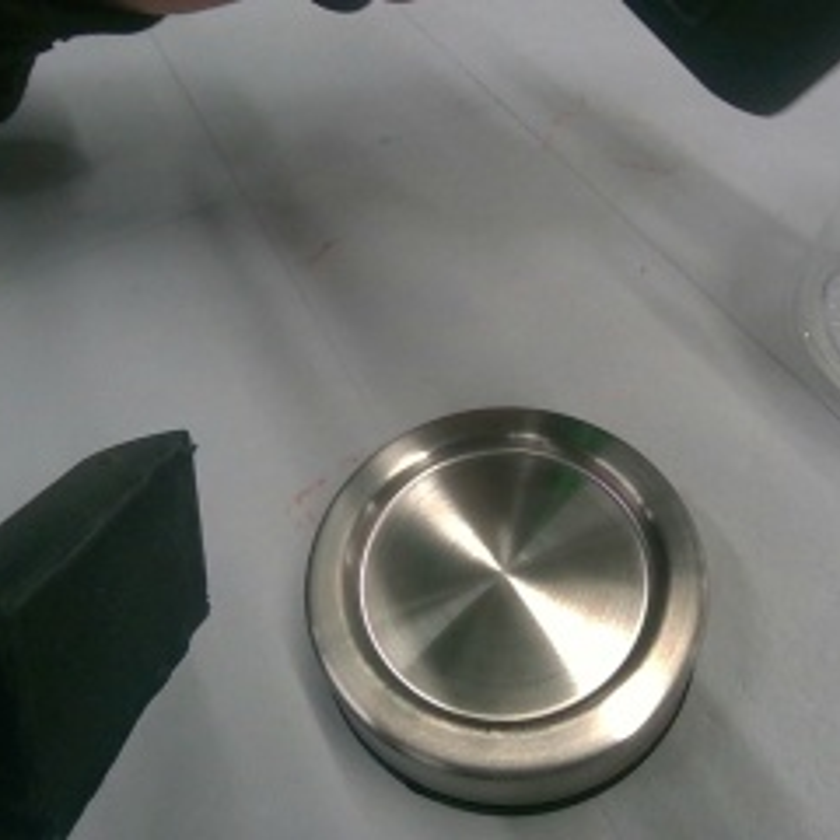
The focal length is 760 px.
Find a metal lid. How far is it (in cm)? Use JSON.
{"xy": [505, 568], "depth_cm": 13.8}
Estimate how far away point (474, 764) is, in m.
0.12
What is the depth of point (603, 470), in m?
0.15
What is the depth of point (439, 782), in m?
0.12
